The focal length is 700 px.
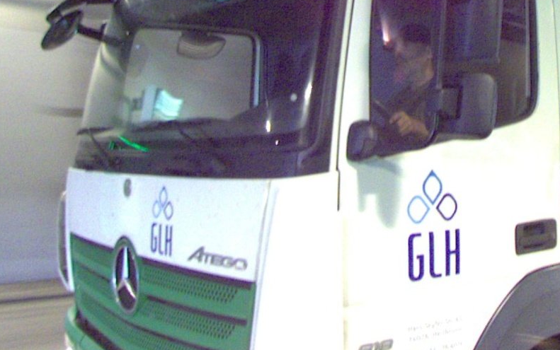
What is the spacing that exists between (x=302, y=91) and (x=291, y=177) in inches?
82.7

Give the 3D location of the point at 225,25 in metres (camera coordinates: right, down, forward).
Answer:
(-0.32, -0.86, 4.23)

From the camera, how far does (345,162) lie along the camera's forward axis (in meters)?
2.36

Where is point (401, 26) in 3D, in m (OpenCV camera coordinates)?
(0.41, -0.48, 2.31)

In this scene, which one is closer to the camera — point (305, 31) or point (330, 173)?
point (330, 173)

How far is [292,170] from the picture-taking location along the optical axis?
2.48m

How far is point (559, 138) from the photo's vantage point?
2816 millimetres

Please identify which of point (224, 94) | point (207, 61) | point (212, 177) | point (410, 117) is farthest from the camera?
point (207, 61)

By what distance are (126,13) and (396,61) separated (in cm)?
197

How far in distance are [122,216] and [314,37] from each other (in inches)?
65.8

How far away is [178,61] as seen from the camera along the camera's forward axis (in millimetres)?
4131

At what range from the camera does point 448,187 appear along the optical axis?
2.44m

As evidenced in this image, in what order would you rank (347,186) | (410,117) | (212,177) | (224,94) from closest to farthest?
(347,186) → (410,117) → (212,177) → (224,94)

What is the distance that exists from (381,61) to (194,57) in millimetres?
2107

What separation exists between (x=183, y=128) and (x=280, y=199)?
155 centimetres

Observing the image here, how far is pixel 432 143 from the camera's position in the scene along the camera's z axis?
2.41 meters

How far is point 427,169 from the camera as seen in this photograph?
2346 mm

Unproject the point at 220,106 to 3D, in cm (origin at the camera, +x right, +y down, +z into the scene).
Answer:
(-26, -29, 312)

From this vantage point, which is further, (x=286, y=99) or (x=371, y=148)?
(x=286, y=99)

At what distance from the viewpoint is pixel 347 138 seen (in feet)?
7.69

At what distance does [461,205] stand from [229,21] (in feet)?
7.33

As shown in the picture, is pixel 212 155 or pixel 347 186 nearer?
pixel 347 186

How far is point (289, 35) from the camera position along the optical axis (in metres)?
4.60
